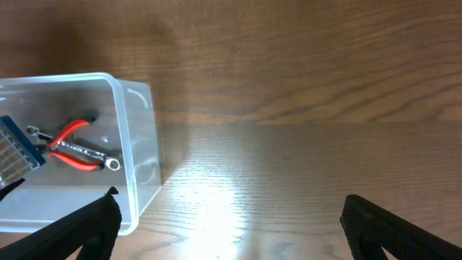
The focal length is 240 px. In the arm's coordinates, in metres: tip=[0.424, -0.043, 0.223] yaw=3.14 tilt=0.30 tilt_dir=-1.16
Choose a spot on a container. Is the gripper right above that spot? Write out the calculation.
Container: pixel (47, 100)
Where the gripper would land: (251, 129)
Error right in the image ≈ -0.314 m
Error up in the image ≈ 0.037 m
Image right, in the arm's axes = (cos(yaw), sin(yaw)) = (cos(3.14), sin(3.14)) = (-1.000, 0.002)
Image up, in the arm's axes = (-sin(yaw), cos(yaw)) = (-0.002, -1.000)
Move = error right × image right + error up × image up = -0.314 × (-1.000, 0.002) + 0.037 × (-0.002, -1.000) = (0.314, -0.038) m
Goal = tip + move = (0.424, -0.043) + (0.314, -0.038) = (0.738, -0.081) m
Length of the move = √(0.314² + (-0.038)²) = 0.316 m
Lined up (within 0.02 m)? 0.316 ≥ 0.02, so no
